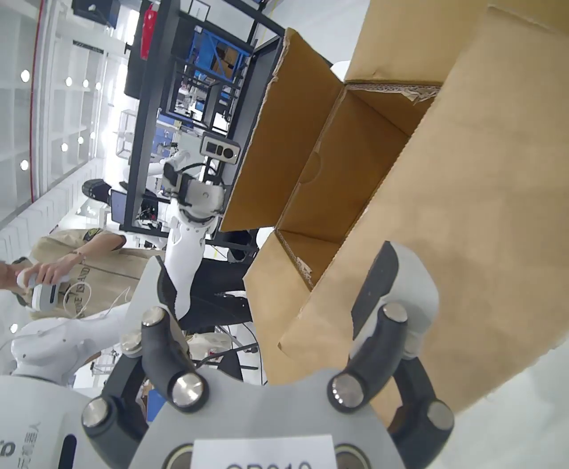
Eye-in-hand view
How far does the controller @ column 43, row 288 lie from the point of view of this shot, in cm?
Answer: Roughly 65cm.
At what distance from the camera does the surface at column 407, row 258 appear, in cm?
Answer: Roughly 8cm.
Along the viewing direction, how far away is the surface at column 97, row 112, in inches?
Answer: Roughly 156in.
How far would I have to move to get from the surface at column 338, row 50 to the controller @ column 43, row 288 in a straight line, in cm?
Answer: Roughly 219cm.
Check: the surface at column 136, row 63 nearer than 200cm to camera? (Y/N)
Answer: N.
